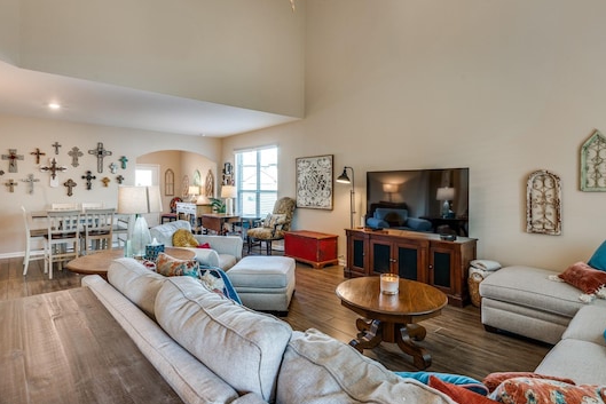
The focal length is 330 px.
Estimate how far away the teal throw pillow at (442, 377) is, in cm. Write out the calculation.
Opposite edges: (395, 372), (487, 389)
Physical size ~ 29.0 cm
Size in pixels = sqrt((487 - 395)**2 + (389 - 372)**2) = 94 px
Distance = focal length * physical size / size in pixels = 330 * 29.0 / 94 = 101.8 cm
